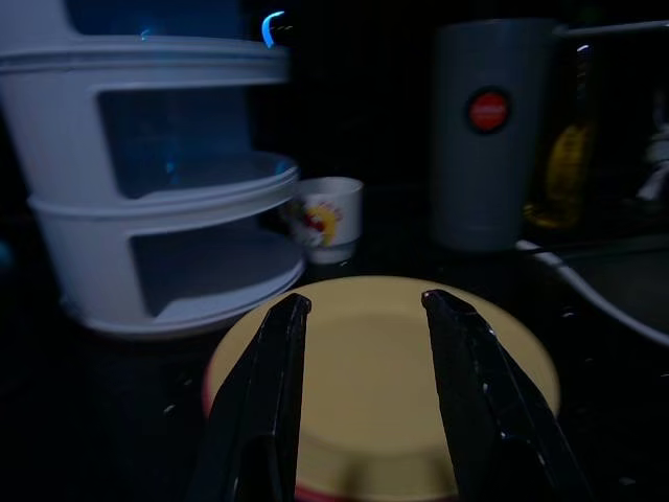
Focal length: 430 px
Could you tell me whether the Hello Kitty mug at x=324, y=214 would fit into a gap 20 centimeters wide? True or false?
True
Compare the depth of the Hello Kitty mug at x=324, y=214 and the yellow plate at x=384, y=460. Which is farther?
Hello Kitty mug
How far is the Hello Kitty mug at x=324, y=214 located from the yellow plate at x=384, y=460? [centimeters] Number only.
27.4
